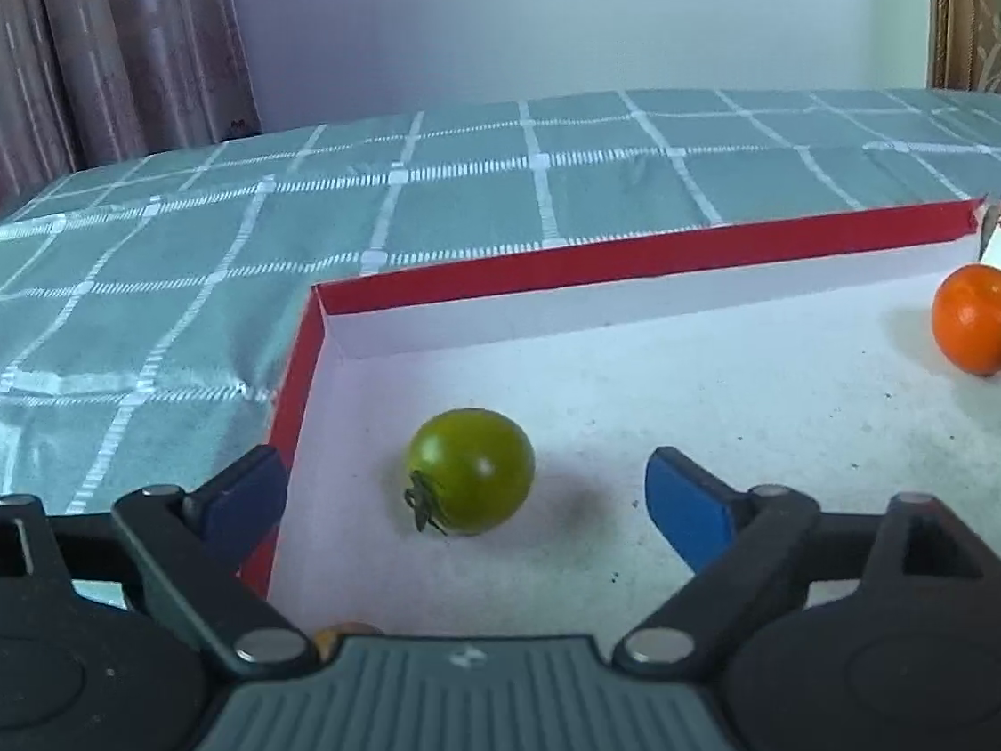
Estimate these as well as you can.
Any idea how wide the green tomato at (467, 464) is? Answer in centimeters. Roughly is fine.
3 centimeters
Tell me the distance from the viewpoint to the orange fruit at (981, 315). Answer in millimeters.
191 millimeters
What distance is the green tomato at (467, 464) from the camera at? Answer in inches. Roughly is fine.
7 inches
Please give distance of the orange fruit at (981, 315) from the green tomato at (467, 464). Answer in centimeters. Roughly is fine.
20 centimeters
